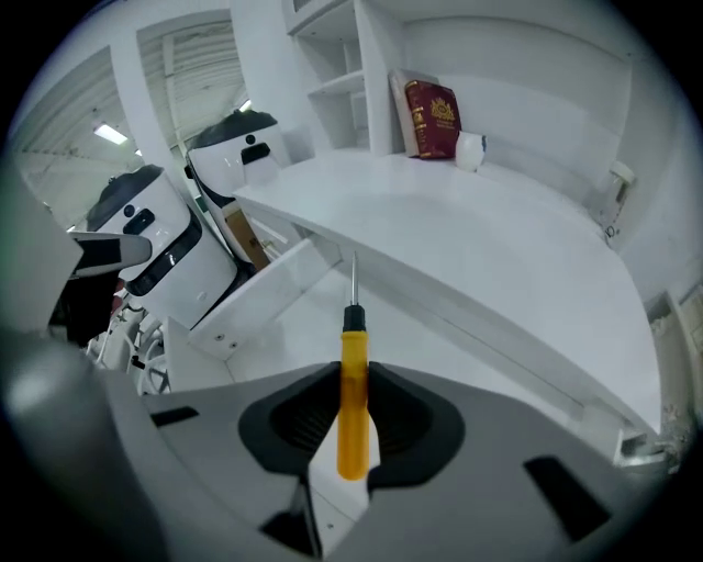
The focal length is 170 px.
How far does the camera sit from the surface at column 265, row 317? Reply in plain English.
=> The surface at column 265, row 317 sits 252mm from the camera.
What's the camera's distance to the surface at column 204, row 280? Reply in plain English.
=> The camera depth at the surface at column 204, row 280 is 780mm.
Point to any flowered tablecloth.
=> I don't see the flowered tablecloth anywhere in the frame.
